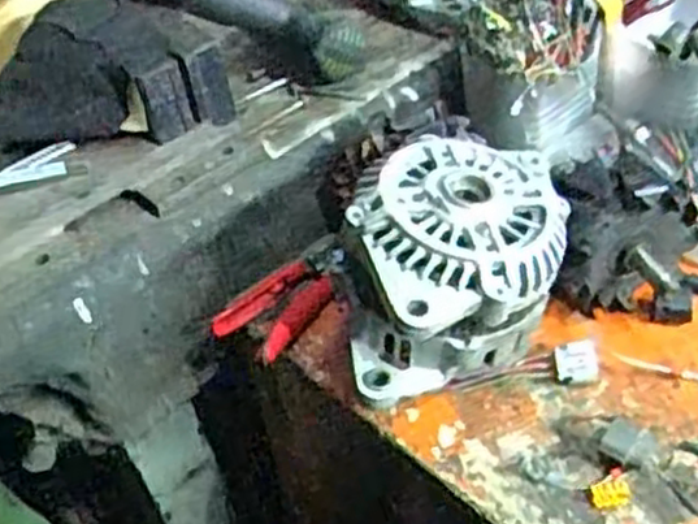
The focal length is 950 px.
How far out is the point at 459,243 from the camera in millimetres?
565

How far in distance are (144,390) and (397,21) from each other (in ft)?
1.323

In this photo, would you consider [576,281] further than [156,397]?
No

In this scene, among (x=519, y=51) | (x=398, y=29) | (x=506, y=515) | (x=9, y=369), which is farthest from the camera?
(x=398, y=29)

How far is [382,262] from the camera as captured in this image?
566mm

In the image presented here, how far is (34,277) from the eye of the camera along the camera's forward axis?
659 mm

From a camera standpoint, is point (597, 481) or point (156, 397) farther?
point (156, 397)

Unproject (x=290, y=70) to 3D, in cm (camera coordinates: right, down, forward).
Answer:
(-5.0, -16.5, 81.6)

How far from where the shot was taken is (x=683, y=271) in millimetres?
700

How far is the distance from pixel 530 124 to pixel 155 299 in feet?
1.097

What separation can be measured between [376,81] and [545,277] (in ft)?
0.990

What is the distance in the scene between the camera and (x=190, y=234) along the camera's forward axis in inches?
27.95

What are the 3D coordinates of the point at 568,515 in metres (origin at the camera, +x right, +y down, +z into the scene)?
(0.133, 0.153, 0.570)

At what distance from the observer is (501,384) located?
25.40 inches

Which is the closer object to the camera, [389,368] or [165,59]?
[389,368]

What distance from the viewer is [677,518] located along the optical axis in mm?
562

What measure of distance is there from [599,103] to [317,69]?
0.252m

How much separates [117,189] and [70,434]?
19.2cm

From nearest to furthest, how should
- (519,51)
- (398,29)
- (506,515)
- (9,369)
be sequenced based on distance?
1. (506,515)
2. (9,369)
3. (519,51)
4. (398,29)

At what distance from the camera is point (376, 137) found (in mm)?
711

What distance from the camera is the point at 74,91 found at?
68.6 centimetres

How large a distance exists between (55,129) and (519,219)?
34.3cm

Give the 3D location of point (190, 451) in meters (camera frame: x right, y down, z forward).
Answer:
(-0.134, 0.160, 0.808)
